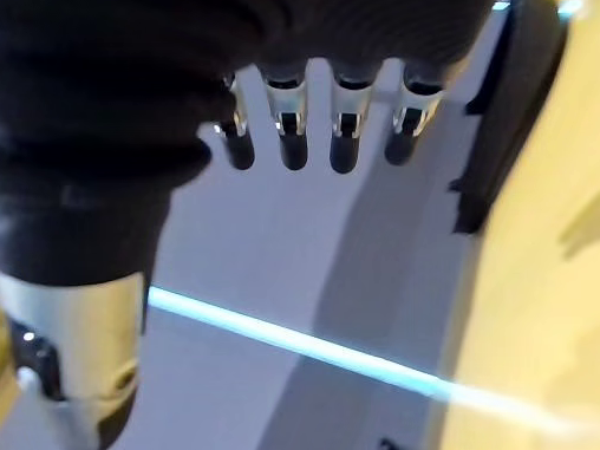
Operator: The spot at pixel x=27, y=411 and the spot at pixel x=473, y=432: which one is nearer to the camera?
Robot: The spot at pixel x=473, y=432.
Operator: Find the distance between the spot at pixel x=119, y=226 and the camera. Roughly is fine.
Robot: Roughly 3 inches.
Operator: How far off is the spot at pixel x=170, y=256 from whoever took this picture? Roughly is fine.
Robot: Roughly 42 inches.
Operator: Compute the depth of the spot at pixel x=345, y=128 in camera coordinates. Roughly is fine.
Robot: Roughly 6 inches.
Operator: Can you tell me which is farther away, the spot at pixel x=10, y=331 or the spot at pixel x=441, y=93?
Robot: The spot at pixel x=441, y=93.
